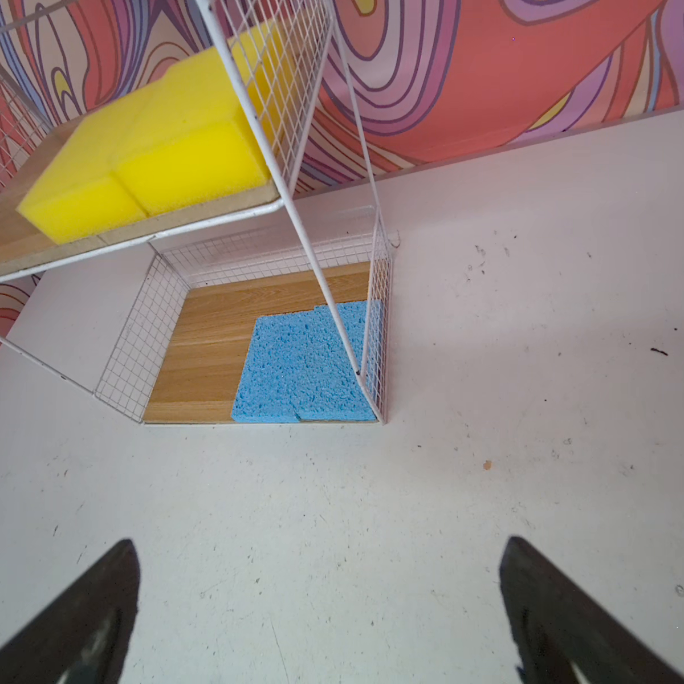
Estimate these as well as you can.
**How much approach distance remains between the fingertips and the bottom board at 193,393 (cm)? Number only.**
32.1

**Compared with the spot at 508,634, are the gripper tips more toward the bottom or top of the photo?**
top

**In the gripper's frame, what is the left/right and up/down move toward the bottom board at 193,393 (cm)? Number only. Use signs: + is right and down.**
(-13.8, 16.9)

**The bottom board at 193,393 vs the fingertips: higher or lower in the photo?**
higher

